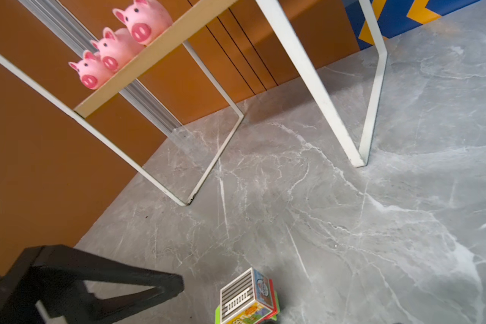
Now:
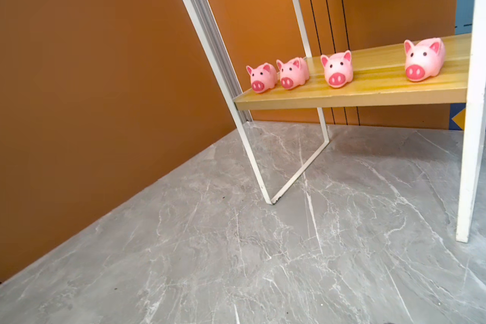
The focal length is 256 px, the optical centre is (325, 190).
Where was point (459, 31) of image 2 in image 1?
out of view
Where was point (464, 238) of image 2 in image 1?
[364, 161]
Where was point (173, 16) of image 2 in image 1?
[41, 47]
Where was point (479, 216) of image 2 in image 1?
[380, 130]
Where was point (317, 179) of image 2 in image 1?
[230, 159]
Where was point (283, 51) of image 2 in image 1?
hidden
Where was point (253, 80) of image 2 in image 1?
[82, 76]
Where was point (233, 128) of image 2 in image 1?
[165, 141]
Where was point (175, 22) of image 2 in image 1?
[47, 52]
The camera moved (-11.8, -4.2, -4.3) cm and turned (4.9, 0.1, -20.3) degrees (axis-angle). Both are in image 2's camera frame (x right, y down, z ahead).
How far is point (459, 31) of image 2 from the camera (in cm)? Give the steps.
Same point in image 1: out of view, so can't triangulate
Depth ~ 42.4 cm
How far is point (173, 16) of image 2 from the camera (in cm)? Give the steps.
Same point in image 1: (41, 47)
Lens distortion: small, but non-square pixels can throw off triangulation
Depth ~ 64.0 cm
